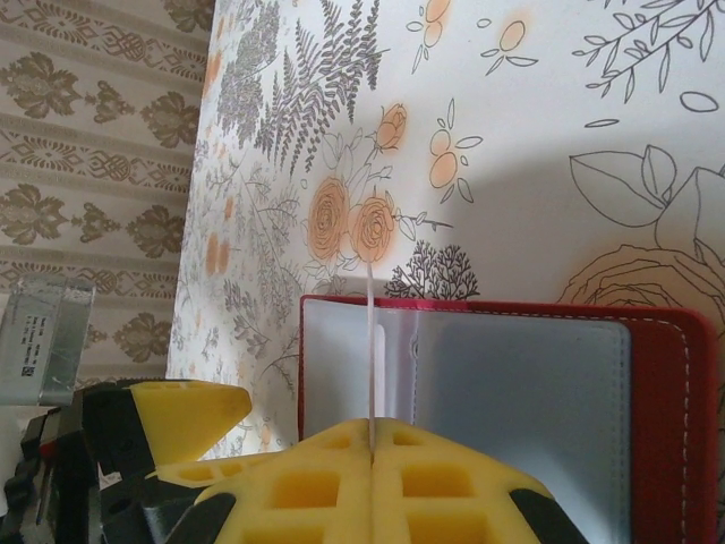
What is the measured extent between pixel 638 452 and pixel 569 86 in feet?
0.273

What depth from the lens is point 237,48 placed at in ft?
1.264

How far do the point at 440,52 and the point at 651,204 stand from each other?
0.093m

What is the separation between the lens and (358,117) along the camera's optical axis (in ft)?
0.635

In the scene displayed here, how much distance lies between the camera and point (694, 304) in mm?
81

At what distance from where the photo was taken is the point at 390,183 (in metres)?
0.169

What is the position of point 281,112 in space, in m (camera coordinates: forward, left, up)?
(0.276, 0.053, 0.099)

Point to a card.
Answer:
(370, 340)

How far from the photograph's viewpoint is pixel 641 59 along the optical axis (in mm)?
94

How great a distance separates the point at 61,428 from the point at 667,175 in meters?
0.221

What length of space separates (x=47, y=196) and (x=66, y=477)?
0.446 meters

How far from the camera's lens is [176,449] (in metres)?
0.235

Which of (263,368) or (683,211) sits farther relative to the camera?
(263,368)

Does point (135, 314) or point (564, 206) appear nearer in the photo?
point (564, 206)

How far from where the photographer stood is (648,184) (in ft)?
0.296

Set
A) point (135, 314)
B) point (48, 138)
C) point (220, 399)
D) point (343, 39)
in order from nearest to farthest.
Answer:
1. point (343, 39)
2. point (220, 399)
3. point (48, 138)
4. point (135, 314)

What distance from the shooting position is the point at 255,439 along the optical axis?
0.862 ft

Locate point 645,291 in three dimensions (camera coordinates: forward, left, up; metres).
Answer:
(0.089, -0.057, -0.004)
